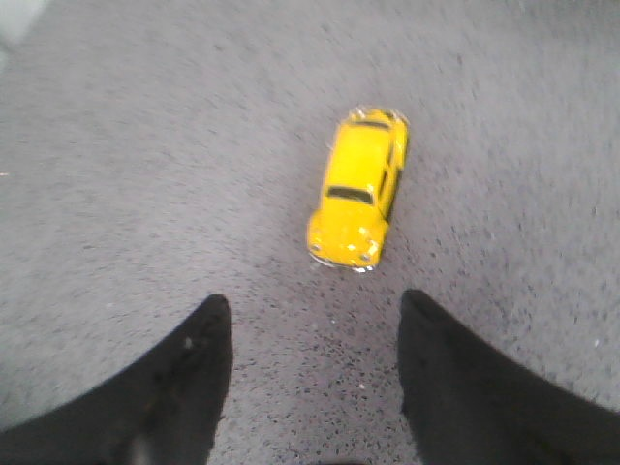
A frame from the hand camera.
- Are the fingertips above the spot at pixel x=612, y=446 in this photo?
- Yes.
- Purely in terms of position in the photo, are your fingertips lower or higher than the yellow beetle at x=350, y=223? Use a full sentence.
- In the photo, the fingertips appear lower than the yellow beetle at x=350, y=223.
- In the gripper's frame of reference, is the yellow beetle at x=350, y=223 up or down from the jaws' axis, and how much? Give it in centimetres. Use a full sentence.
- The up/down offset of the yellow beetle at x=350, y=223 from the tool axis, in the end effector's frame, is 3.4 centimetres down.
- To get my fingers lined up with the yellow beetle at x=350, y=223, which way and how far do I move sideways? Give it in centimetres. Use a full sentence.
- Relative to the jaws, the side-to-side position of the yellow beetle at x=350, y=223 is 2.6 centimetres to the right.
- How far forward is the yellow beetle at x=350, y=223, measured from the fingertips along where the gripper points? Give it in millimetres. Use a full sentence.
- In the gripper's forward direction, the gap from the tips to the yellow beetle at x=350, y=223 measures 168 millimetres.
